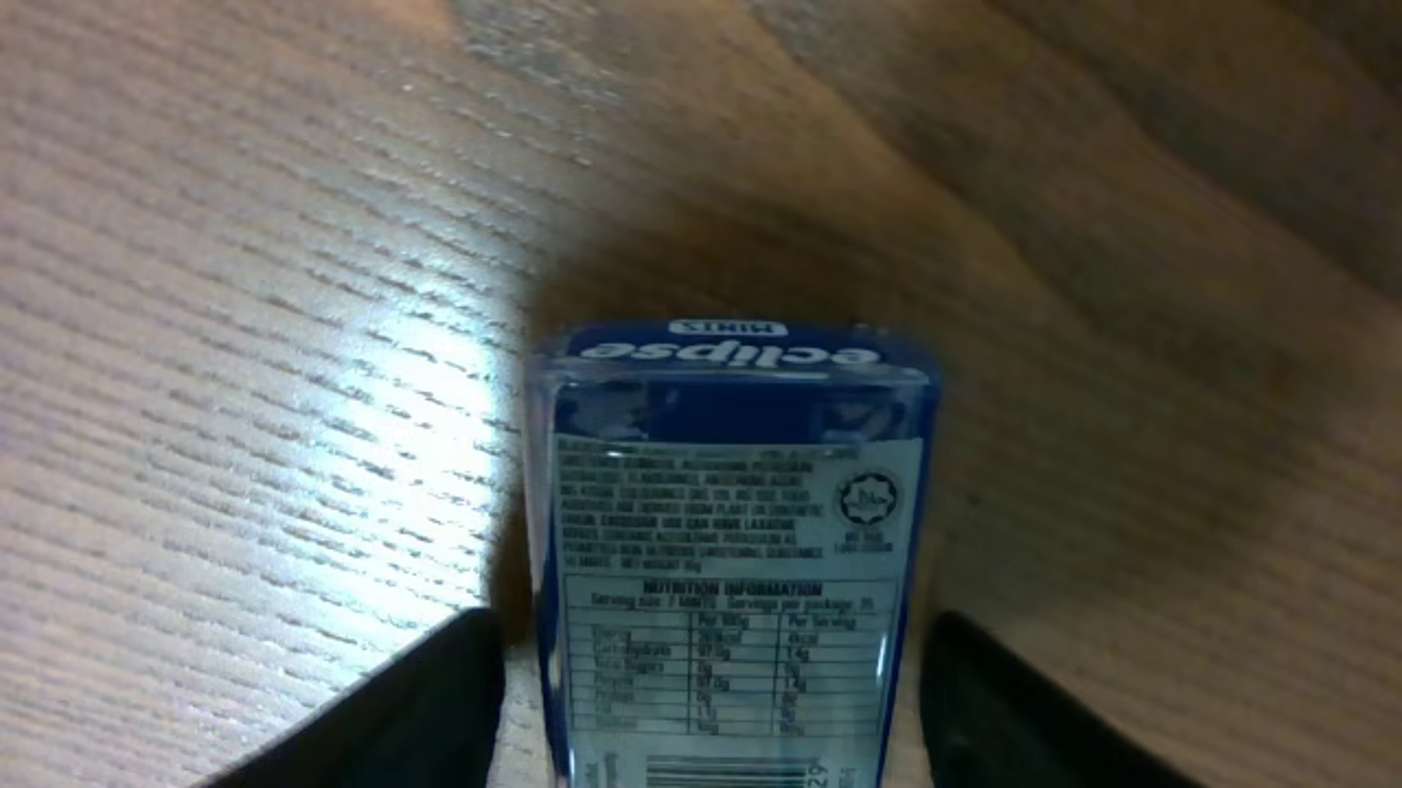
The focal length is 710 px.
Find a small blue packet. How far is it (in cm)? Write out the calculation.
Position in the image: (728, 441)
Edge pixels: (533, 553), (912, 553)
Size in pixels = 912 - 533 = 379 px
True size ≈ 3.8 cm
Depth = focal length × true size / size in pixels = 710 × 3.8 / 379 = 7.1 cm
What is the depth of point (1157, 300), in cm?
8.4
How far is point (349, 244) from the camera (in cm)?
8.1
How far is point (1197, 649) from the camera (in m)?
0.100
